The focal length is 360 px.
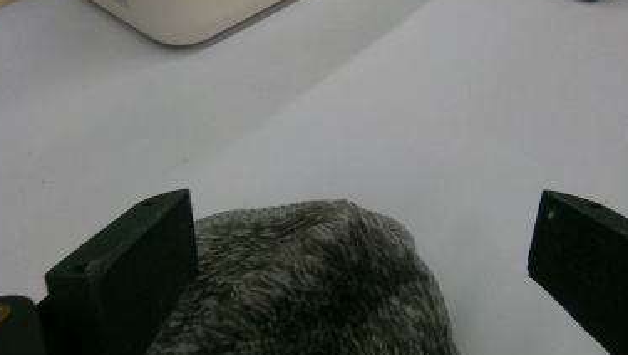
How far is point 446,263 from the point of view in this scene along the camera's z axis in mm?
156

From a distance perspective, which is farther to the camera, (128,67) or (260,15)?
(260,15)

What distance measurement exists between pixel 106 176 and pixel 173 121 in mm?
48

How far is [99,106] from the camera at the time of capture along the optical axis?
0.758ft

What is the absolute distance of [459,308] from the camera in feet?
0.472

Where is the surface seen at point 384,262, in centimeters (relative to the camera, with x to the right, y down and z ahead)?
(2.4, 2.9, 12.2)

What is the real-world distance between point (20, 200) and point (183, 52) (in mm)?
136

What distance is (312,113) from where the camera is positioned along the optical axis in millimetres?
219

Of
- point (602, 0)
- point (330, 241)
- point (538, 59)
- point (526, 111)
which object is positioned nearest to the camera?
point (330, 241)

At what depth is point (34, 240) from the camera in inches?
6.85

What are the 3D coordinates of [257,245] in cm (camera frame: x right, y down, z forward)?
(-2.2, 2.6, 14.3)

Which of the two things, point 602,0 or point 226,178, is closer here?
point 226,178

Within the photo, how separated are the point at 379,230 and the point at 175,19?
202 mm

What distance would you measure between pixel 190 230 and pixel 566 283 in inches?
3.54

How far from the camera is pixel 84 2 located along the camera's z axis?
0.315 metres

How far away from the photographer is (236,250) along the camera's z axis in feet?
0.451

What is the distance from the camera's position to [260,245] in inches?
5.63

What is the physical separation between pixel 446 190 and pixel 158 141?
0.524 ft

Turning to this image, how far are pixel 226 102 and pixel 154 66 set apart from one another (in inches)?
2.72

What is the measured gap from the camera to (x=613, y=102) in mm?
214

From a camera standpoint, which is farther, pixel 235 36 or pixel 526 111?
pixel 235 36

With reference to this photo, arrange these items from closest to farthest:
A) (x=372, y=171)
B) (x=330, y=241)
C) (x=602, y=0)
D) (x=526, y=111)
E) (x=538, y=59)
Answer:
(x=330, y=241), (x=372, y=171), (x=526, y=111), (x=538, y=59), (x=602, y=0)

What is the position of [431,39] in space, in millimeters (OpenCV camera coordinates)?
(86, -101, 263)
